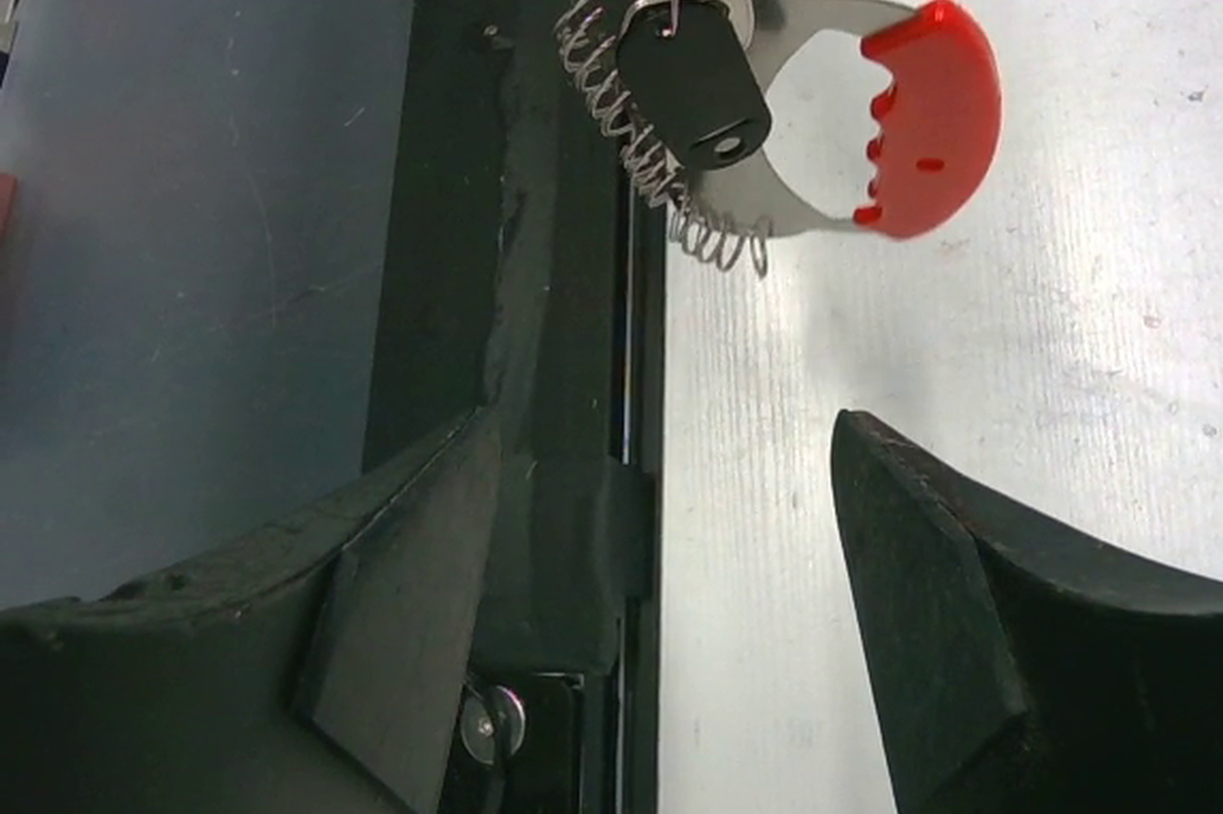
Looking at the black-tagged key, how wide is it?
The estimated width of the black-tagged key is 2.1cm.
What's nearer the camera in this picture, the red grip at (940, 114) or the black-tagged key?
The nearer to the camera, of the red grip at (940, 114) and the black-tagged key, is the black-tagged key.
